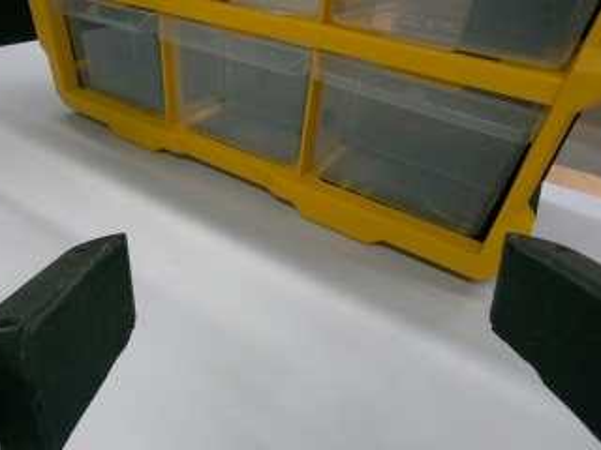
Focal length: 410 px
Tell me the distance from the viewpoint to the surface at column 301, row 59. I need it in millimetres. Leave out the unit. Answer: 230
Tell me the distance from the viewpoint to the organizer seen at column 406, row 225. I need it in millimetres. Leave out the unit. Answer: 244
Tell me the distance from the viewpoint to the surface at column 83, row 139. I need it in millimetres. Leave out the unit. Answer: 332
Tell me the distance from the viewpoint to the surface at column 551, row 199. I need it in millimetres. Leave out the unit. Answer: 335
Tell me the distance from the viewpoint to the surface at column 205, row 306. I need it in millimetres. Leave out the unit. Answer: 207
